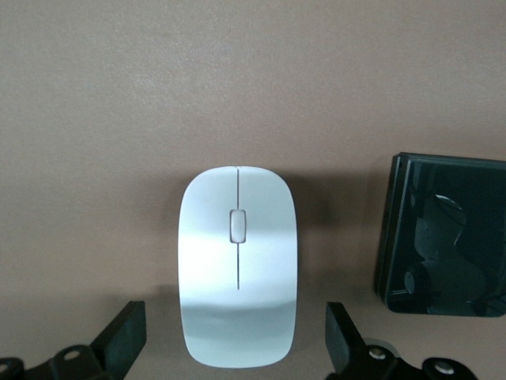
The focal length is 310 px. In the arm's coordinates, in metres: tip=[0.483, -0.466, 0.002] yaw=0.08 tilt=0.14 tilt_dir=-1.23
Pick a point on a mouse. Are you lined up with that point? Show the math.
Mouse: pixel (237, 273)
Spot straight below the gripper: (236, 309)
Offset right in the picture ≈ 0.002 m
Offset up in the picture ≈ 0.024 m
Picture right, in the arm's axes = (cos(yaw), sin(yaw)) = (cos(0.08), sin(0.08)) = (0.997, 0.080)
Picture up, in the arm's axes = (-sin(yaw), cos(yaw)) = (-0.080, 0.997)
Move = offset right × picture right + offset up × picture up = 0.002 × (0.997, 0.080) + 0.024 × (-0.080, 0.997) = (0.000, 0.024) m
New position = tip + move = (0.483, -0.466) + (0.000, 0.024) = (0.483, -0.442) m
Length of the move = √(0.000² + 0.024²) = 0.024 m
Lined up (within 0.02 m)? 0.024 ≥ 0.02, so no
